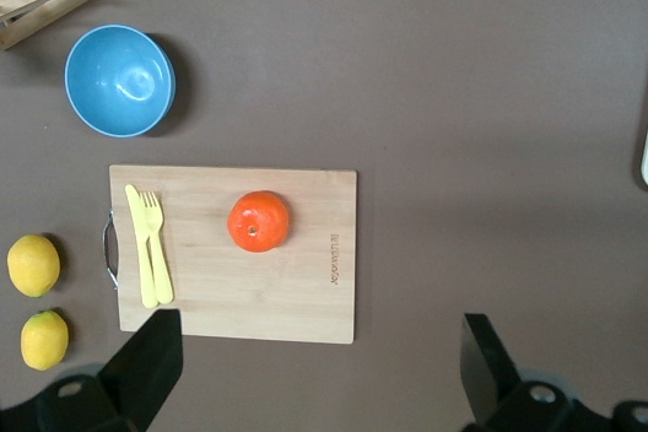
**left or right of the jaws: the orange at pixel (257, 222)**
Left

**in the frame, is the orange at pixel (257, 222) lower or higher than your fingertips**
Higher

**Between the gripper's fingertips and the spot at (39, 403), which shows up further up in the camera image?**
The gripper's fingertips

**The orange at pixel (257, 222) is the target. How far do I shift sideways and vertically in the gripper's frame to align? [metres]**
Left 0.105 metres, down 0.049 metres

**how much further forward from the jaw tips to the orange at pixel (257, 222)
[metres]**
Approx. 0.404 metres

